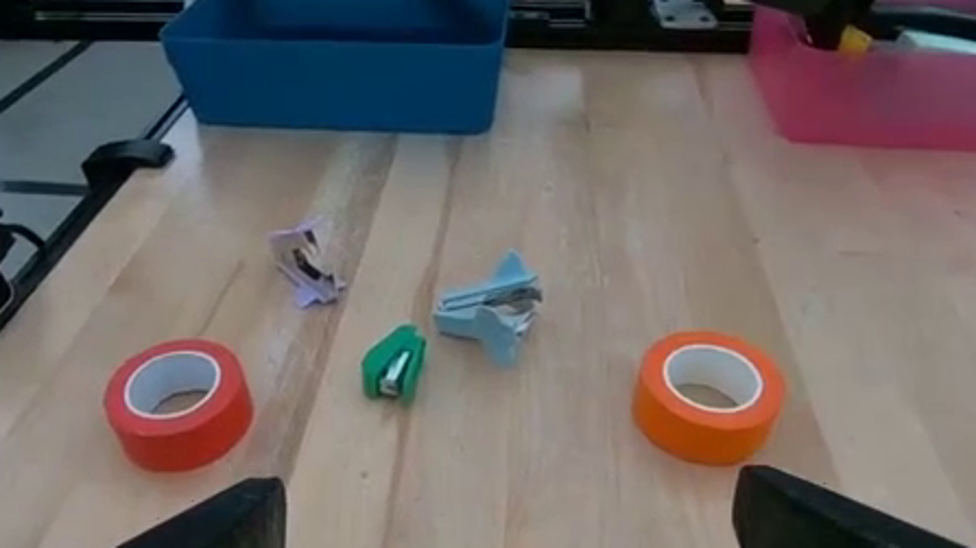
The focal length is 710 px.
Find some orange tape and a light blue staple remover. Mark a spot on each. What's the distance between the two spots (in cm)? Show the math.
Orange tape: pixel (708, 435), depth: about 29.5 cm
Light blue staple remover: pixel (485, 313), depth: about 34.5 cm
Gap in the image plane: about 10.6 cm
Depth gap = 34.5 - 29.5 = 5.0 cm
Straight-line distance = sqrt(gap in the image plane^2 + depth gap^2) = sqrt(10.6^2 + 5.0^2) = 11.7 cm
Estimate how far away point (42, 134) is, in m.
2.350
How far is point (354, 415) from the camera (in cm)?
33.2
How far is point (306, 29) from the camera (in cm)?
65.4
